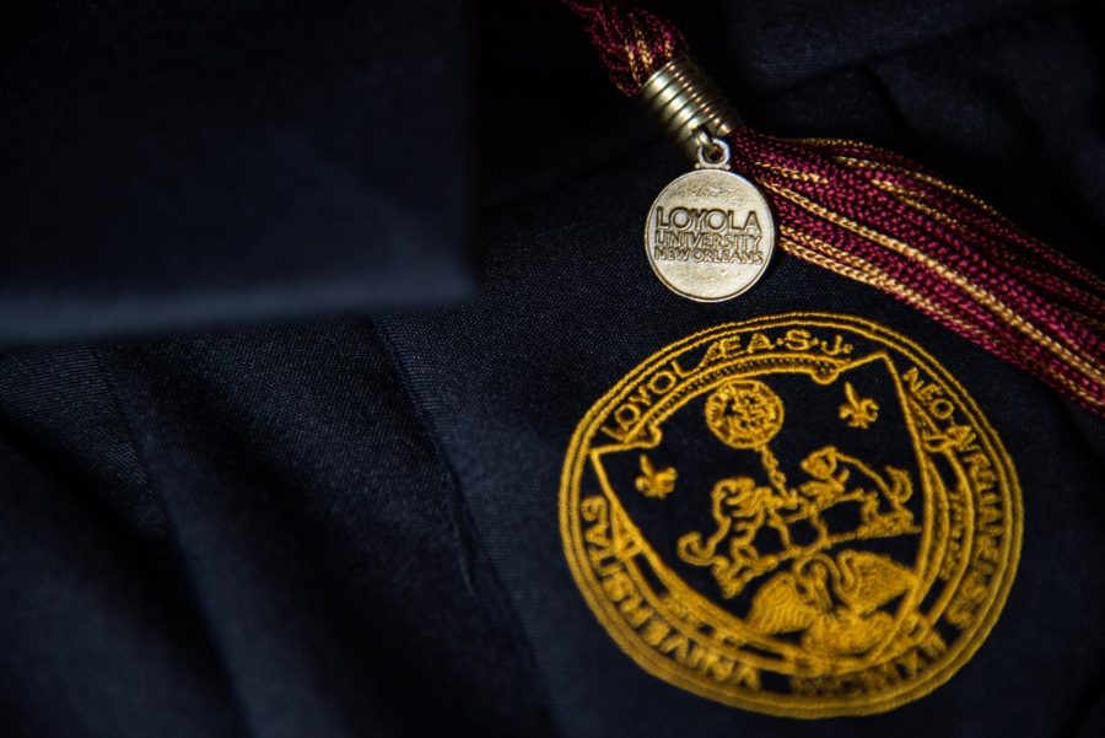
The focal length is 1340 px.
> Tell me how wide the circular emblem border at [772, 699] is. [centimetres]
7.4 cm
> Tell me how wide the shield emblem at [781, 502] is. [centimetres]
5.6 cm
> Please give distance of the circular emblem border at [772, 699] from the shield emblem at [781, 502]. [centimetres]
3.1 cm
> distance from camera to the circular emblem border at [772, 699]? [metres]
0.212 m
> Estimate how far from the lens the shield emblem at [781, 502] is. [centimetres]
22.0 cm
